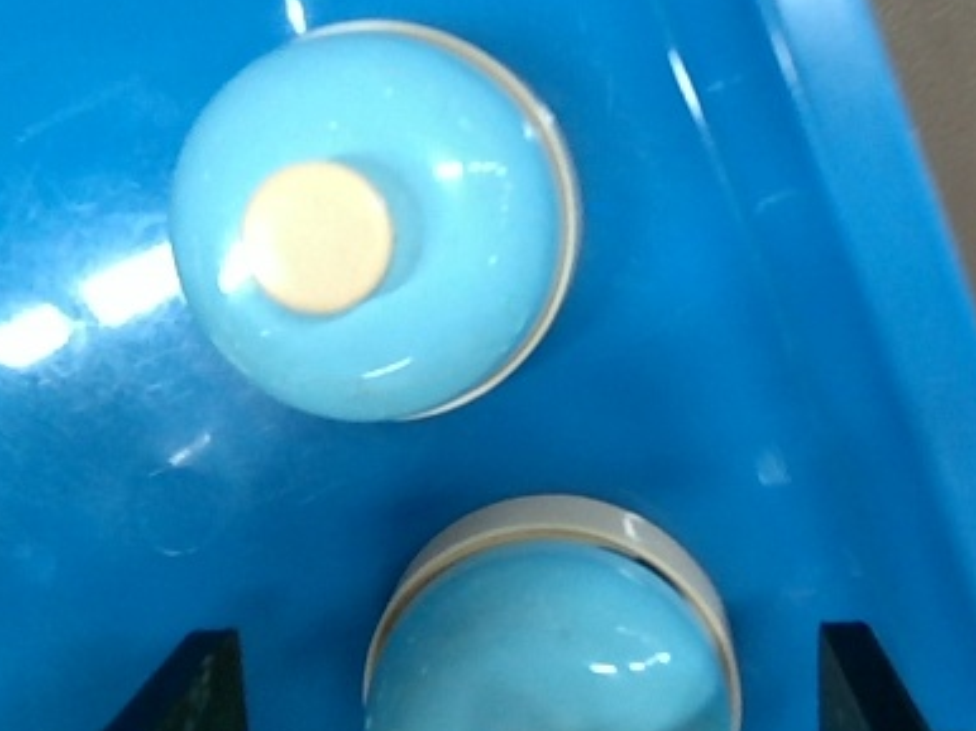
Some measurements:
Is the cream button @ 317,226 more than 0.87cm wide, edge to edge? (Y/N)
Y

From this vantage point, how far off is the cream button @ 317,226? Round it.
5in

